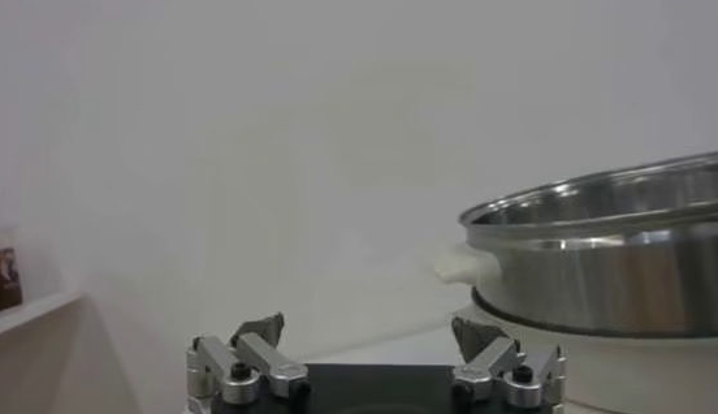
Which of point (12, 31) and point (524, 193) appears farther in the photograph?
point (12, 31)

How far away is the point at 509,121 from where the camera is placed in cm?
70.7

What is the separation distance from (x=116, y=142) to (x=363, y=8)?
45.4 centimetres

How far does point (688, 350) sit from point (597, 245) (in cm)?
7.8

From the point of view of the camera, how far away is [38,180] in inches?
27.33

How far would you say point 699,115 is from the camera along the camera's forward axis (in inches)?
27.70

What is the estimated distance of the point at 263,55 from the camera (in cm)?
68.7

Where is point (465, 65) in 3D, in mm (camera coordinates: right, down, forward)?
(171, -227, 698)

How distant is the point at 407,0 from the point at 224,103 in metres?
0.335

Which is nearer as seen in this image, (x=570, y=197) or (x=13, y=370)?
(x=570, y=197)

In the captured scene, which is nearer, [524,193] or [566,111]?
[524,193]

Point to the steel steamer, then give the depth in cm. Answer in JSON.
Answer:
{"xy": [638, 266], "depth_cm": 26.3}

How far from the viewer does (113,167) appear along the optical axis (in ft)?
2.283

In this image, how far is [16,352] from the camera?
2.278ft

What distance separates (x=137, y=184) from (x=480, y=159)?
568 millimetres

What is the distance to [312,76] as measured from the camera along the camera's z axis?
2.271 ft

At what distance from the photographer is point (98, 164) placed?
69.5cm

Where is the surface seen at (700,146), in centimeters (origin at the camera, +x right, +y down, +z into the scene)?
(56.0, -9.9, 70.6)
